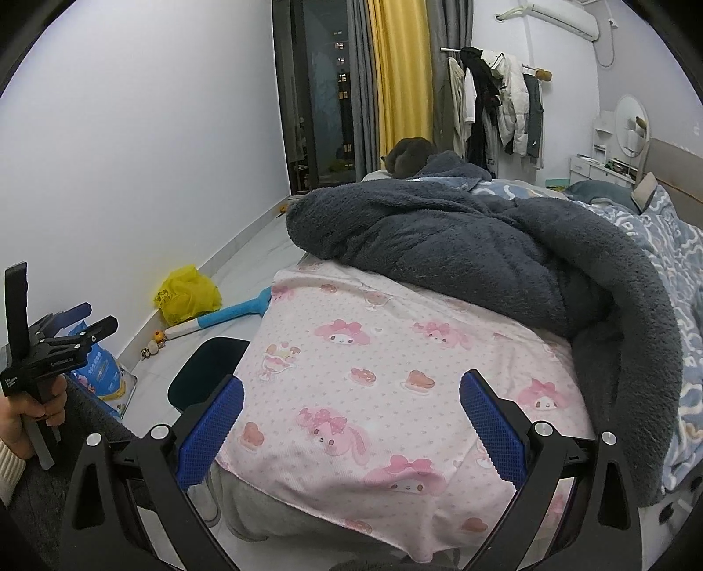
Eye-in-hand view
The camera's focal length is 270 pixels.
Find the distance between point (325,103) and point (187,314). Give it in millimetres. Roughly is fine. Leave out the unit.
2187
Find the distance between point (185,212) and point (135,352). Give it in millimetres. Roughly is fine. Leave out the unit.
752
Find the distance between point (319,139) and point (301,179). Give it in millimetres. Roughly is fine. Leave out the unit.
456
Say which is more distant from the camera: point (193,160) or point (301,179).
point (301,179)
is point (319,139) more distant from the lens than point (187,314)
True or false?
true
